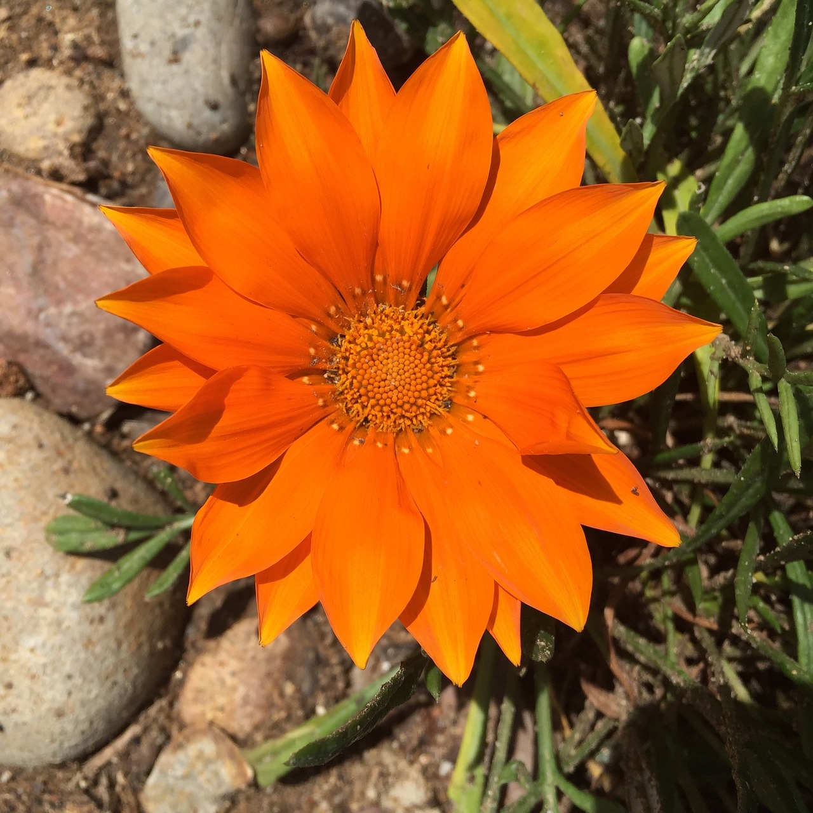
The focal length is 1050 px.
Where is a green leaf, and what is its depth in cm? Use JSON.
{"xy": [721, 276], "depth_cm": 13.4}
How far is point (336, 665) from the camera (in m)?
0.18
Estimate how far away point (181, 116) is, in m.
0.17
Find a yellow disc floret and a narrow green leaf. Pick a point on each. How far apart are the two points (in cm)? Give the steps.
Yellow disc floret: pixel (392, 370), depth ≈ 13.3 cm
Narrow green leaf: pixel (308, 733), depth ≈ 17.1 cm
Gap in the image plane ≈ 5.9 cm
Depth gap = 17.1 - 13.3 = 3.8 cm
Total distance = √(gap in the image plane² + depth gap²) = √(5.9² + 3.8²) = 7.0 cm
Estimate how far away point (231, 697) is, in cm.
17.9
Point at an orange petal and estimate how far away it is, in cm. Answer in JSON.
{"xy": [432, 163], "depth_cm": 11.4}
